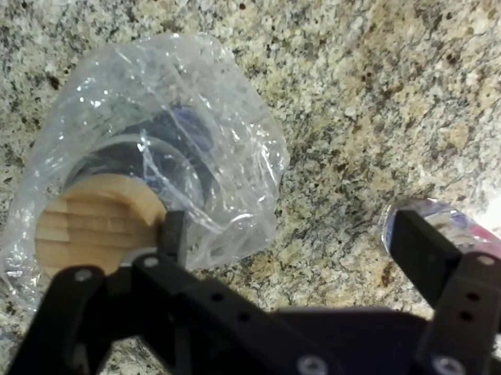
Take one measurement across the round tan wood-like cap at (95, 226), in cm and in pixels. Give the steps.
Actual size ≈ 5.1 cm
Edge pixels: (38, 262), (152, 191)
Apparent size = √((152 − 38)² + (262 − 191)²) = 134 px
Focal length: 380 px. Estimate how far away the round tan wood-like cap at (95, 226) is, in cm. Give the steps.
Depth = focal length × actual size ÷ apparent size = 380 × 5.1 ÷ 134 = 14.5 cm
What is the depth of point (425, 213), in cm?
32.8
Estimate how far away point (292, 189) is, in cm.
37.0
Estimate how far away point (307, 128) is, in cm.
35.3
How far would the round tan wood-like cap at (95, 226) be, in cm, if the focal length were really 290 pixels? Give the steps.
Depth = focal length × actual size ÷ apparent size = 290 × 5.1 ÷ 134 = 11.0 cm
